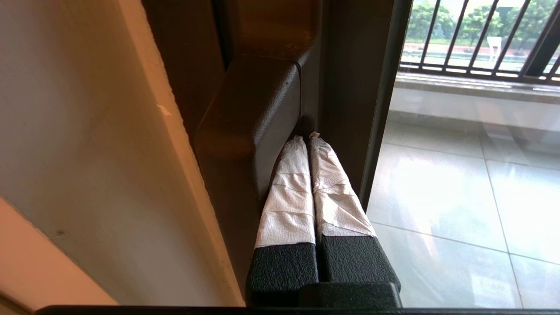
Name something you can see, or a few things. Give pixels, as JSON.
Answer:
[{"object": "dark bar handle", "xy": [249, 131]}]

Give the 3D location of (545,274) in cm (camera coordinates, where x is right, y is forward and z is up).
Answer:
(107.2, 114.0, -45.8)

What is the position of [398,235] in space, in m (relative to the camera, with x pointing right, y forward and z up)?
(0.527, 1.264, -0.329)

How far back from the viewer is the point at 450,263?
1.17 m

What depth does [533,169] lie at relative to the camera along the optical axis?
156.8 centimetres

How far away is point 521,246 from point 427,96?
1.05 meters

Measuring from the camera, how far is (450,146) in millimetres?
1759

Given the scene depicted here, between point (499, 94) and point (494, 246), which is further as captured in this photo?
point (499, 94)

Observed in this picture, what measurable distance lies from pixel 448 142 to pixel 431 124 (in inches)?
7.76

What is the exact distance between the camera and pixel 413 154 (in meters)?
1.72

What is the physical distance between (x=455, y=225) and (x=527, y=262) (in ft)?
0.95

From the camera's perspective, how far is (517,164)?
1.60 m

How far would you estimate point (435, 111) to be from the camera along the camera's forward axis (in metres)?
1.94

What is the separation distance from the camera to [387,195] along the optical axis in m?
1.47

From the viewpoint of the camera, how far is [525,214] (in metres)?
1.36

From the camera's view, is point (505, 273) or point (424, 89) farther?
point (424, 89)

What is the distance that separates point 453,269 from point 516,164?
0.90 meters

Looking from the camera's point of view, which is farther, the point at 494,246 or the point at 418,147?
the point at 418,147
